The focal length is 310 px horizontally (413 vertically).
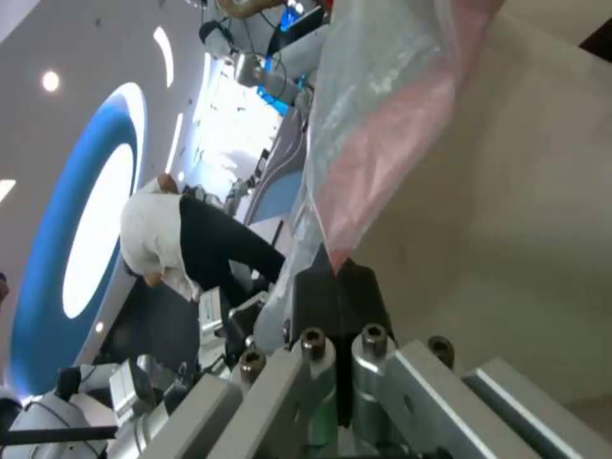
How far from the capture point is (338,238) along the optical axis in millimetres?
133

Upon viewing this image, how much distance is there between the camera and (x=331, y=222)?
0.433 feet

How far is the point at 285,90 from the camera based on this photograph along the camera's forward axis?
1767mm
